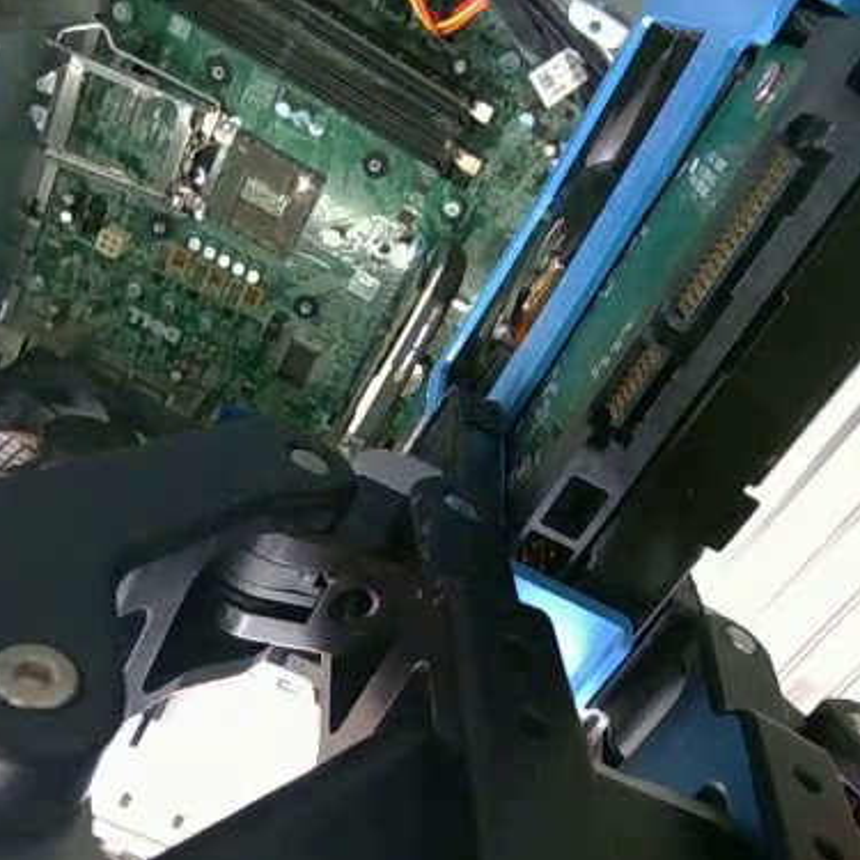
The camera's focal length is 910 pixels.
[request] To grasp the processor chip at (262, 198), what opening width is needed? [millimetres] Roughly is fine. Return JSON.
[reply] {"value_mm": 40}
